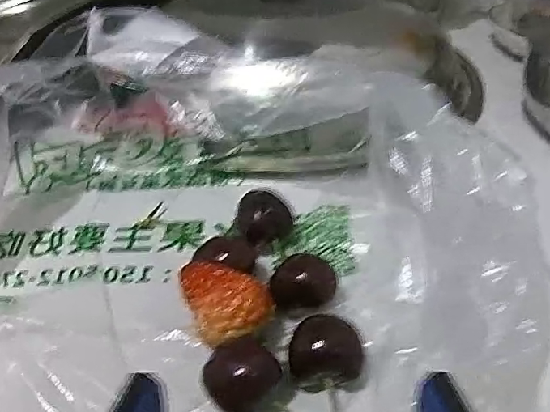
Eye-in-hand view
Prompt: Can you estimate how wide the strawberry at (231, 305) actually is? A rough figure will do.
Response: 1 inch.

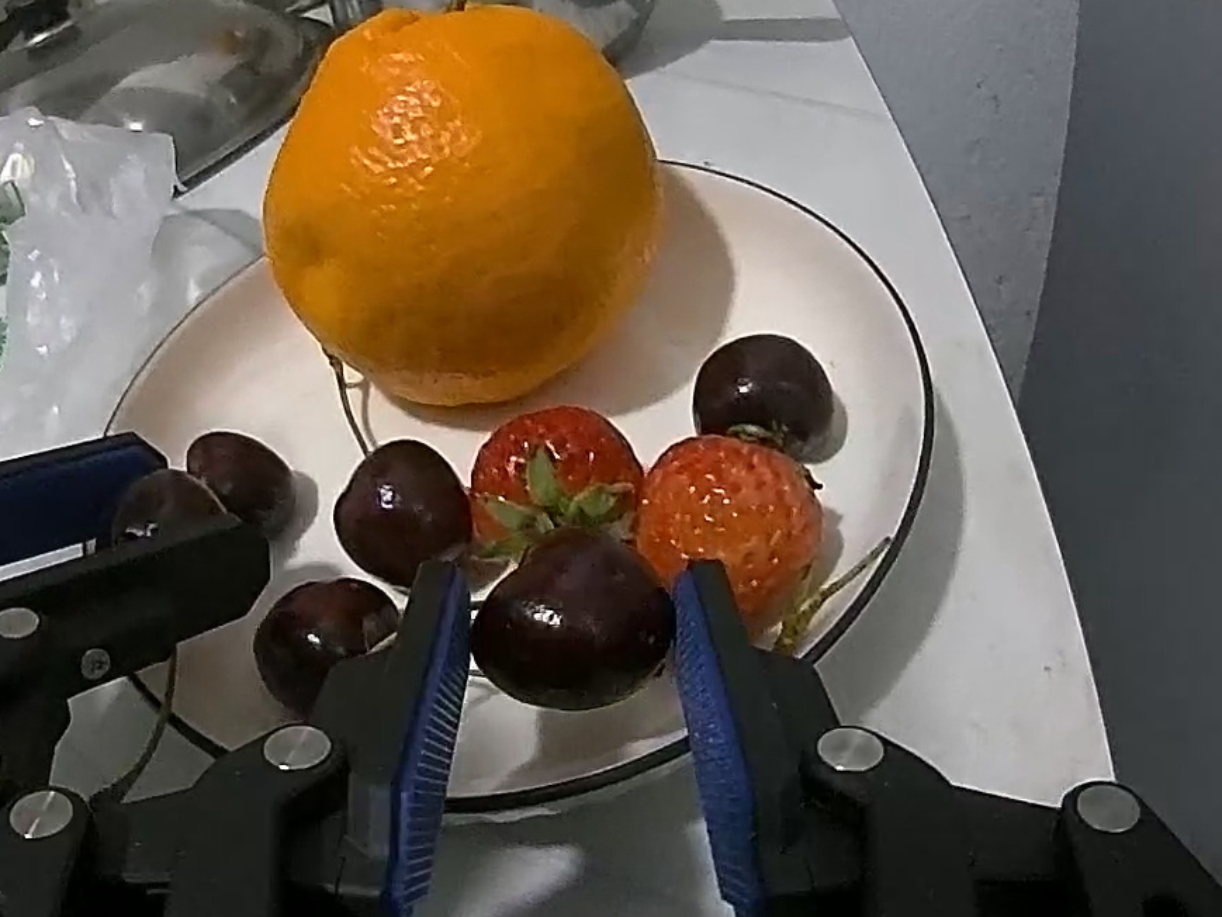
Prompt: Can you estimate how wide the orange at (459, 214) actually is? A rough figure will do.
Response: 3 inches.

